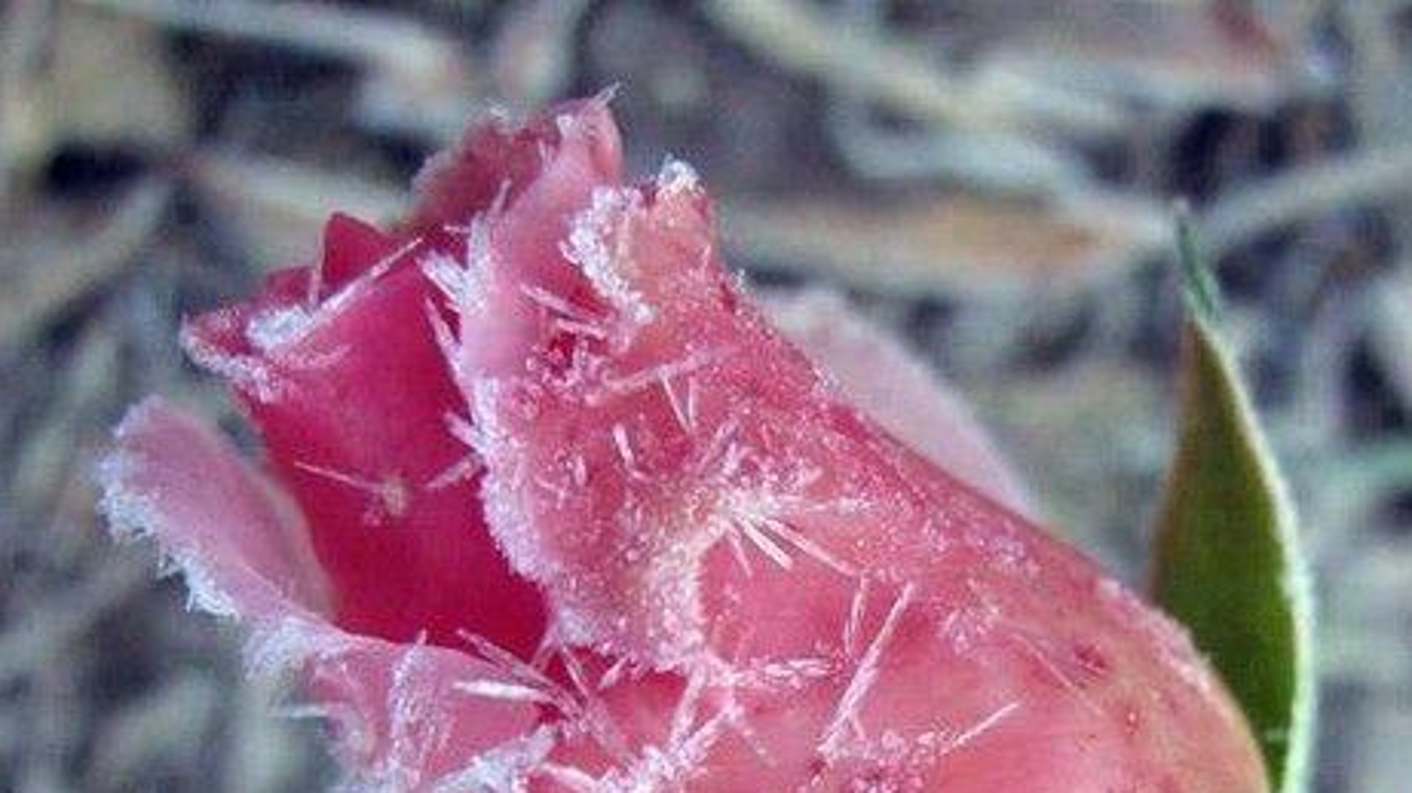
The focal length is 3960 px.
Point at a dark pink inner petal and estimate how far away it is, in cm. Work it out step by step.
Position in the image: (375, 442)
Edge pixels: (298, 274), (457, 644)
Apparent size = √((457 - 298)² + (644 - 274)²) = 403 px
Actual size ≈ 1.3 cm
Depth = focal length · actual size / apparent size = 3960 · 1.3 / 403 = 12.8 cm
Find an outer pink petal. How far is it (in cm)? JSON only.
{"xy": [424, 788], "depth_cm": 13.3}
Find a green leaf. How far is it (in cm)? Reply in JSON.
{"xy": [1238, 558], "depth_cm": 15.7}
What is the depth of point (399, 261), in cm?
13.2
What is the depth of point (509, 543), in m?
0.129
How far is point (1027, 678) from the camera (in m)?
0.137
